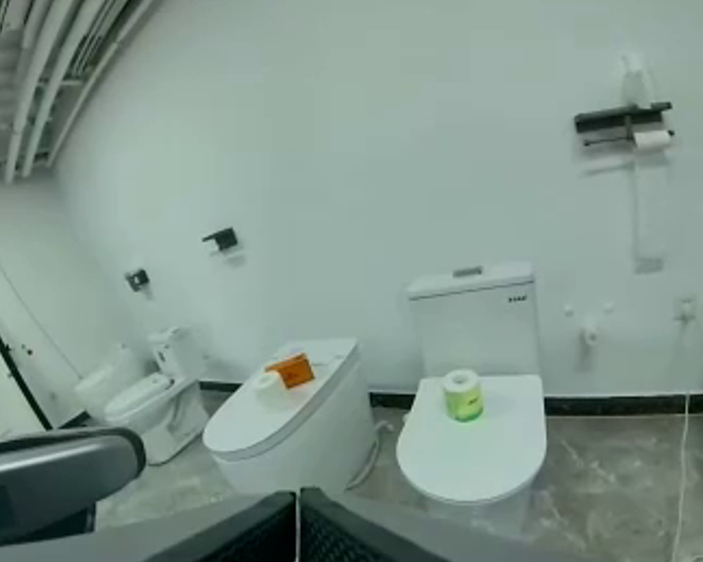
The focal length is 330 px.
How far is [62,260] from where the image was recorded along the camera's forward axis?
2.445 metres

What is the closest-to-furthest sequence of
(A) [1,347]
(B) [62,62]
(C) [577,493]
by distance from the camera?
(C) [577,493] → (A) [1,347] → (B) [62,62]

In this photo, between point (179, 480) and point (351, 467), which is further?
point (179, 480)

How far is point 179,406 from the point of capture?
1.690m

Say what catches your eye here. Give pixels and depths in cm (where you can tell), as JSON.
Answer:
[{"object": "green roll", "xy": [464, 399], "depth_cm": 77.4}, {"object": "toilet paper roll", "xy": [649, 142]}]

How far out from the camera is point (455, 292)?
938 mm

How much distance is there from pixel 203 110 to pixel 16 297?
2460 millimetres

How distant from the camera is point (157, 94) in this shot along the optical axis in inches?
63.24

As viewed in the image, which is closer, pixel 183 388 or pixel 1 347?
pixel 1 347

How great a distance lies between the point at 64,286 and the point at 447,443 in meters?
3.404

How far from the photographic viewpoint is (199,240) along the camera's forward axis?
1.827 meters

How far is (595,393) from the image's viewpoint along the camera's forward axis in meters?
1.144

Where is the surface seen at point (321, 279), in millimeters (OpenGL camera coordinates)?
(-142, 7, -1555)

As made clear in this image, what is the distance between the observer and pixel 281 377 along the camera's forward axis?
3.514 ft

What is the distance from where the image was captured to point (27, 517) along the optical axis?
0.072m

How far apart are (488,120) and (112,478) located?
1.279m

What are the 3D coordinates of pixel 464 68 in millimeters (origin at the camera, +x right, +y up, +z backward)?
(395, 717, -1036)

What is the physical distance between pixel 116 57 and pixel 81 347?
2.492 m
